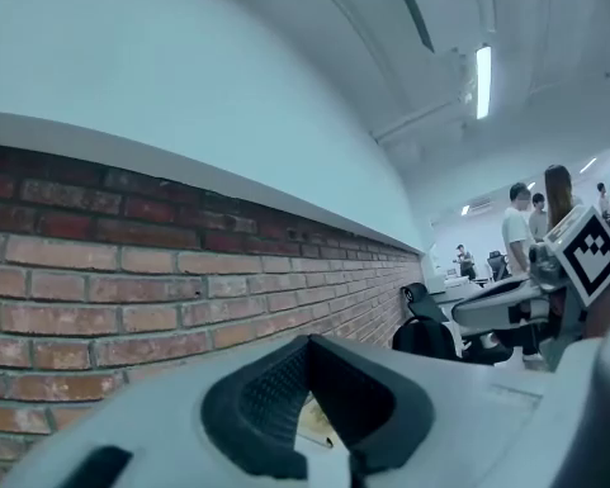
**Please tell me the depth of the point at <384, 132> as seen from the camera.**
Around 1.985 metres.

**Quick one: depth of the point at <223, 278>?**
Around 0.449 metres.

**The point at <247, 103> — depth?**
Around 0.471 metres.

